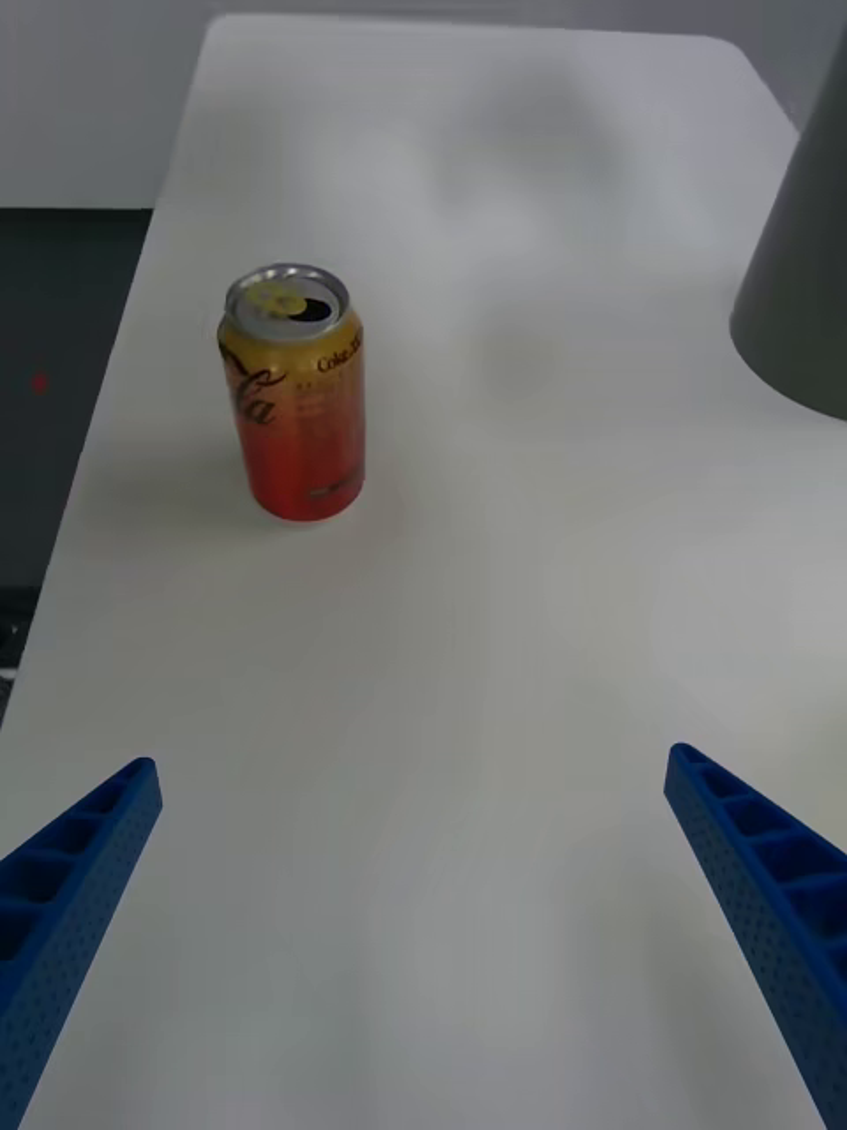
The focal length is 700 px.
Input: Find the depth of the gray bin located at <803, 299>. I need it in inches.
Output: approx. 17.0 inches
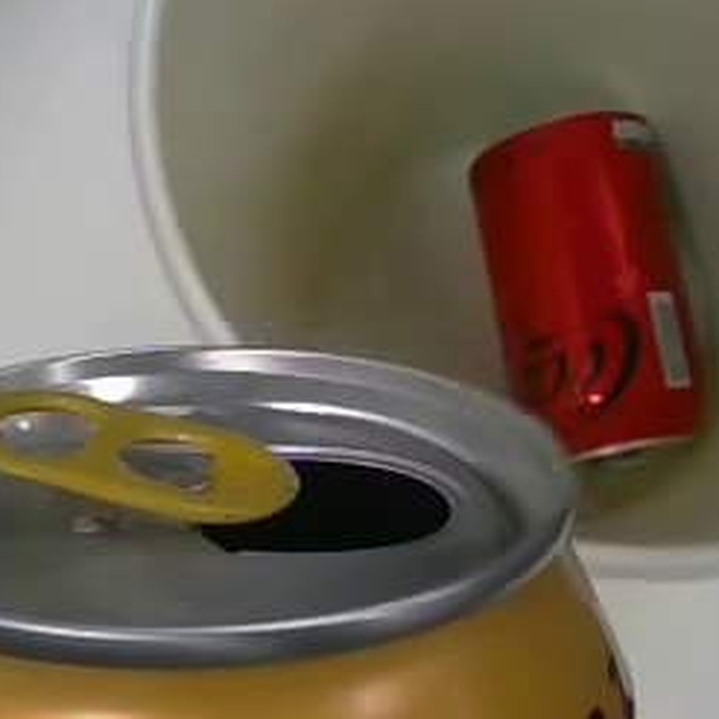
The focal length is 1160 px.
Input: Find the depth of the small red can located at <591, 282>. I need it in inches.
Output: approx. 15.5 inches
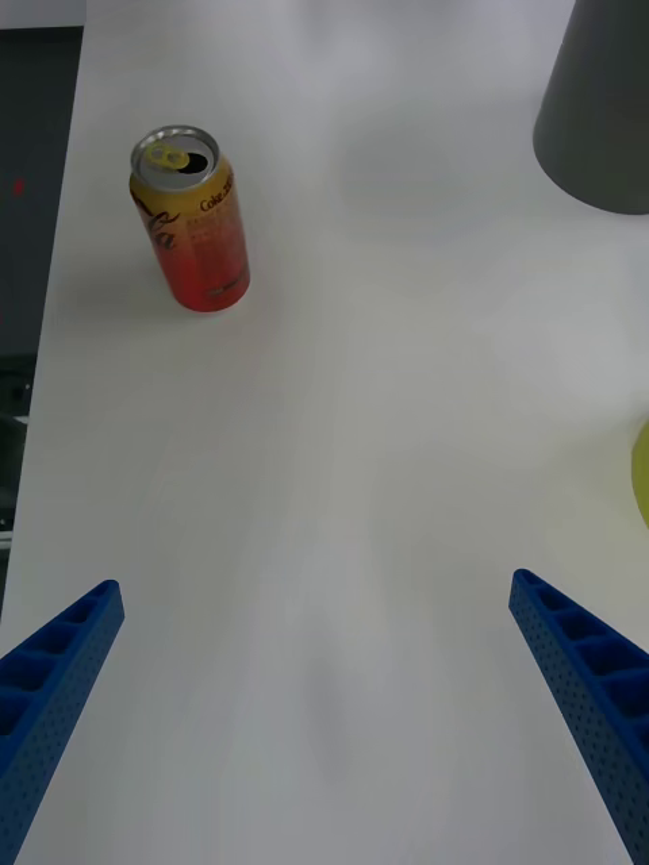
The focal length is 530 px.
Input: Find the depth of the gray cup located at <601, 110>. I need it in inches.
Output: approx. 16.1 inches
